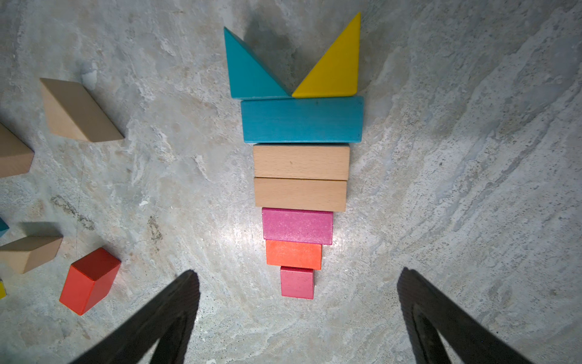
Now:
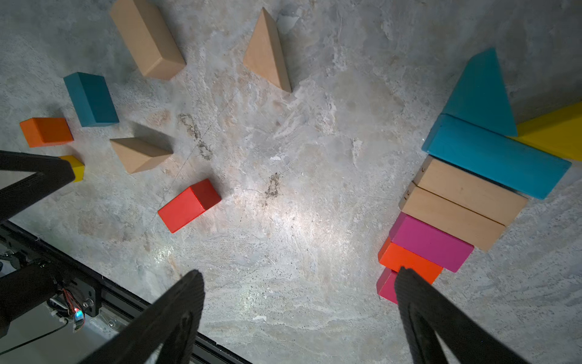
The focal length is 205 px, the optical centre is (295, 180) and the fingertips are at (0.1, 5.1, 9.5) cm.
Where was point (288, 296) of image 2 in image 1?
[222, 330]
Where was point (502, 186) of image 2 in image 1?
[320, 144]
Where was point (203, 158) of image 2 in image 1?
[88, 229]
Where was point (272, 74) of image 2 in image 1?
[76, 133]
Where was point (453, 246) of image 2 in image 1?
[315, 219]
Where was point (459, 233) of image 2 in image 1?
[313, 205]
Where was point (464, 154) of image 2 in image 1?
[272, 130]
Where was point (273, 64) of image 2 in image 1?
[72, 123]
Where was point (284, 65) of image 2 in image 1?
[106, 117]
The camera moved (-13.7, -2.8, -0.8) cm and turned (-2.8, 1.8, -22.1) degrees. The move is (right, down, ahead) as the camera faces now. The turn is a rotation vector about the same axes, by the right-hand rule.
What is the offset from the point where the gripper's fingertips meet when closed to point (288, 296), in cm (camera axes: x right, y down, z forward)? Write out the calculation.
In image 1: (222, 330)
Lens distortion: small
Corrected for the turn = (222, 330) rotated by (2.8, -1.8, 22.1) degrees = (168, 279)
Parallax in x = 168 − 288 = -120 px
Pixels from centre = 168 − 295 = -127 px
Depth = (focal length × move right − pixels from centre × move ahead) ÷ parallax = (205 × (-13.7) − (-127) × (-0.8)) ÷ (-120) = (-2808.5 − 101.6) ÷ (-120) = -2910.1 ÷ (-120) = 24.3 cm
Right of the camera ≈ -0.9 cm
Down from the camera ≈ 13.0 cm
Offset = (right, down, depth) − fingertips = (-0.9, 13.0, 24.3) − (0.1, 5.1, 9.5) = (-1.0, 7.9, 14.8) cm
Would the fingertips close on that exact spot? no
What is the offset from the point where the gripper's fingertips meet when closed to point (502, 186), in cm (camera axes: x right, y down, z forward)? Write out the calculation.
In image 1: (320, 144)
Lens distortion: small
Corrected for the turn = (320, 144) rotated by (2.8, -1.8, 22.1) degrees = (327, 145)
Parallax in x = 327 − 502 = -175 px
Pixels from centre = 327 − 295 = 32 px
Depth = (focal length × move right − pixels from centre × move ahead) ÷ parallax = (205 × (-13.7) − 32 × (-0.8)) ÷ (-175) = (-2808.5 − (-25.6)) ÷ (-175) = -2782.9 ÷ (-175) = 15.9 cm
Right of the camera = (x − centre x) × depth ÷ focal length = (502 − 295) × 15.9 ÷ 205 = 16.1 cm
Down from the camera = (y − centre y) × depth ÷ focal length = (186 − 180) × 15.9 ÷ 205 = 0.5 cm
Offset = (right, down, depth) − fingertips = (16.1, 0.5, 15.9) − (0.1, 5.1, 9.5) = (16.0, -4.6, 6.4) cm
Would the fingertips close on that exact spot? no
